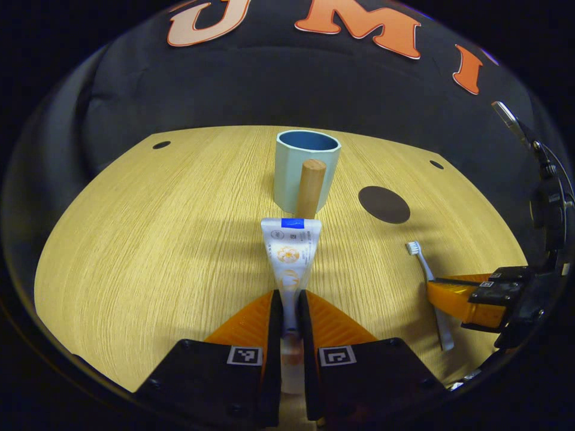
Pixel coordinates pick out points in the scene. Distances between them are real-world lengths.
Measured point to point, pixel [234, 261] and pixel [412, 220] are 0.277 meters apart.
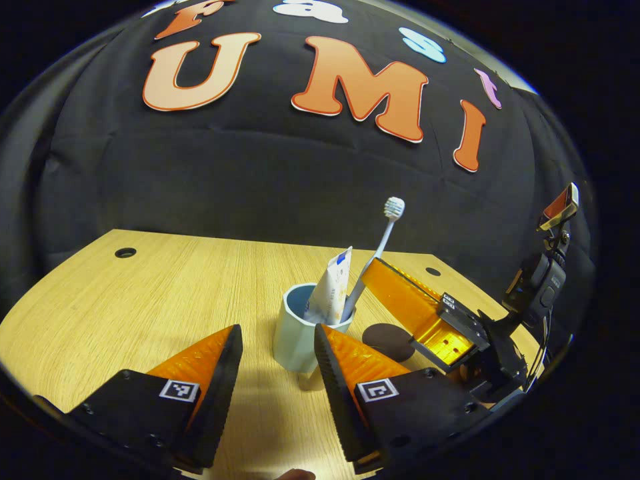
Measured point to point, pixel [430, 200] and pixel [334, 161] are 0.345 meters apart.
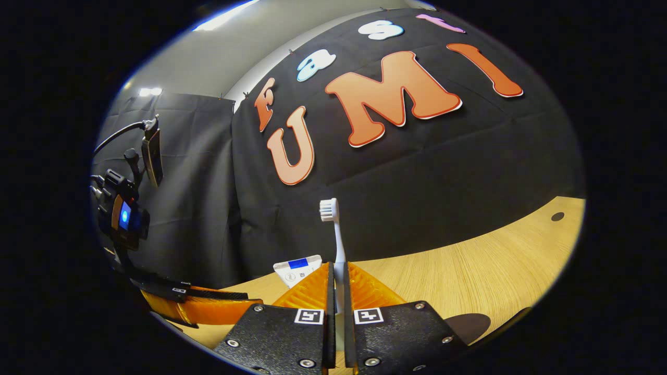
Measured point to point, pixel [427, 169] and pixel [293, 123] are 0.537 meters apart.
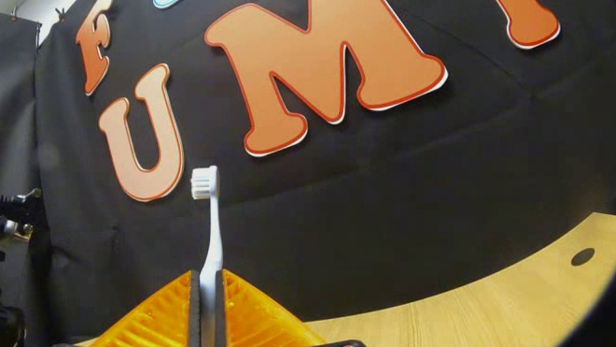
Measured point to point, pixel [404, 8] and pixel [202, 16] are 0.396 meters apart.
